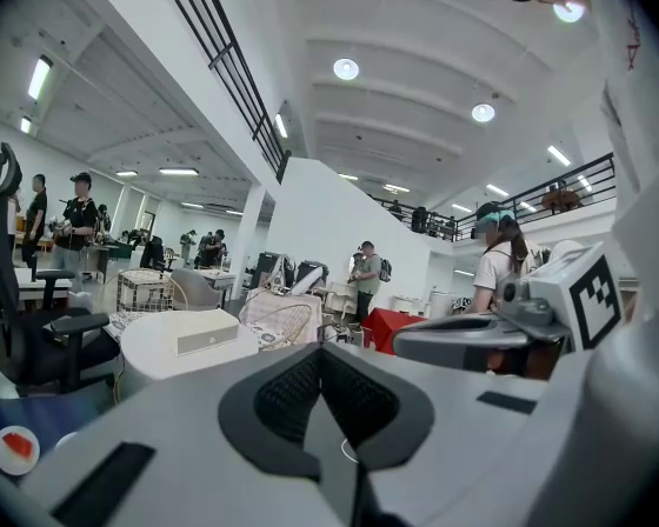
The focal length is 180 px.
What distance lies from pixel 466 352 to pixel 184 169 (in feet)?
14.30

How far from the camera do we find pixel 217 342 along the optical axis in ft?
1.71

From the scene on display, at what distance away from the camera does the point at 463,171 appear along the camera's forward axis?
553.4cm

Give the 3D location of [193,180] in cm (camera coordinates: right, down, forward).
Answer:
(-370.1, -226.6, 382.3)

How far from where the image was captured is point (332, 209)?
4123 mm

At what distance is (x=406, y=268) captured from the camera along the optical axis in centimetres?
408.0

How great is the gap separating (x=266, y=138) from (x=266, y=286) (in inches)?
129.05

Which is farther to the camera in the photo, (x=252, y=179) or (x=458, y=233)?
(x=458, y=233)

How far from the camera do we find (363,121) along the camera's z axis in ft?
15.72

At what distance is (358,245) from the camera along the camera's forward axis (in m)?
4.08

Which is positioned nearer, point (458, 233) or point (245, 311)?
point (245, 311)

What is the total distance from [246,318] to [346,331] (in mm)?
1213

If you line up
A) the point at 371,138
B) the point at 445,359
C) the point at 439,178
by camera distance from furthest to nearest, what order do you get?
the point at 439,178 → the point at 371,138 → the point at 445,359

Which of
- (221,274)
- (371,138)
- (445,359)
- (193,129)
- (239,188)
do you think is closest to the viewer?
(445,359)

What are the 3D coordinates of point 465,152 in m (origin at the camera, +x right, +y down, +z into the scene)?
(4.752, -3.798, 4.701)

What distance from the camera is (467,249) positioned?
4.96 meters

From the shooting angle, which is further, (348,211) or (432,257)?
(432,257)

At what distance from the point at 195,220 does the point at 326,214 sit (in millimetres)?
4419

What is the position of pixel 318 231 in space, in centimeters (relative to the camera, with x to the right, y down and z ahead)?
(-25.9, -75.6, 408.4)

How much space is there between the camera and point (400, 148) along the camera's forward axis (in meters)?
5.60

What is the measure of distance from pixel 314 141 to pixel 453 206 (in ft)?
22.84

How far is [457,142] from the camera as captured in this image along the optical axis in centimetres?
447.3

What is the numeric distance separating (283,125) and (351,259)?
15.823 feet
